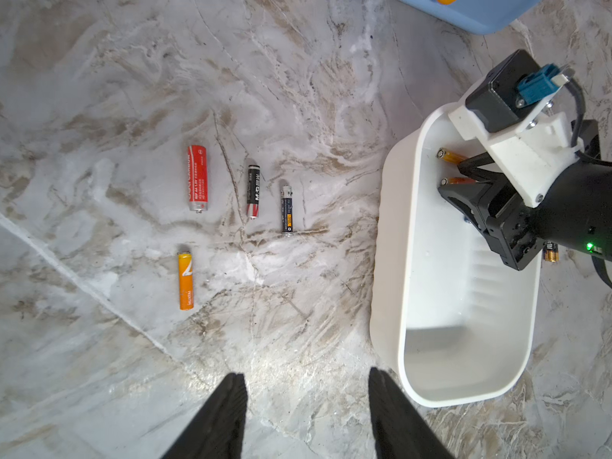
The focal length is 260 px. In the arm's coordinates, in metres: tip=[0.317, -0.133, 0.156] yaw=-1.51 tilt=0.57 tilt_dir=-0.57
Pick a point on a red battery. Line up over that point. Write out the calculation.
Red battery: pixel (196, 152)
Going straight down, the gripper lands at: (251, 296)
Error right in the picture ≈ -0.043 m
Error up in the picture ≈ 0.113 m
Picture right, in the arm's axes = (cos(yaw), sin(yaw)) = (cos(-1.51), sin(-1.51)) = (0.061, -0.998)
Picture up, in the arm's axes = (-sin(yaw), cos(yaw)) = (0.998, 0.061)
Move = error right × picture right + error up × picture up = -0.043 × (0.061, -0.998) + 0.113 × (0.998, 0.061) = (0.110, 0.050) m
New position = tip + move = (0.317, -0.133) + (0.110, 0.050) = (0.427, -0.083) m
Distance to move = √(0.110² + 0.050²) = 0.121 m
Lined up to begin with (within 0.02 m)? 0.121 ≥ 0.02, so no
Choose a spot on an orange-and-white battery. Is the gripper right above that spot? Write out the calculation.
Orange-and-white battery: pixel (184, 257)
Going straight down, the gripper lands at: (251, 296)
Error right in the picture ≈ -0.054 m
Error up in the picture ≈ 0.035 m
Picture right, in the arm's axes = (cos(yaw), sin(yaw)) = (cos(-1.51), sin(-1.51)) = (0.061, -0.998)
Picture up, in the arm's axes = (-sin(yaw), cos(yaw)) = (0.998, 0.061)
Move = error right × picture right + error up × picture up = -0.054 × (0.061, -0.998) + 0.035 × (0.998, 0.061) = (0.032, 0.056) m
New position = tip + move = (0.317, -0.133) + (0.032, 0.056) = (0.349, -0.077) m
Distance to move = √(0.032² + 0.056²) = 0.064 m
Lined up (within 0.02 m)? 0.064 ≥ 0.02, so no
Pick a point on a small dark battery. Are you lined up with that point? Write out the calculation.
Small dark battery: pixel (286, 188)
Going straight down, the gripper lands at: (251, 296)
Error right in the picture ≈ 0.031 m
Error up in the picture ≈ 0.090 m
Picture right, in the arm's axes = (cos(yaw), sin(yaw)) = (cos(-1.51), sin(-1.51)) = (0.061, -0.998)
Picture up, in the arm's axes = (-sin(yaw), cos(yaw)) = (0.998, 0.061)
Move = error right × picture right + error up × picture up = 0.031 × (0.061, -0.998) + 0.090 × (0.998, 0.061) = (0.092, -0.025) m
New position = tip + move = (0.317, -0.133) + (0.092, -0.025) = (0.409, -0.158) m
Distance to move = √(0.092² + (-0.025)²) = 0.095 m
Lined up (within 0.02 m)? 0.095 ≥ 0.02, so no
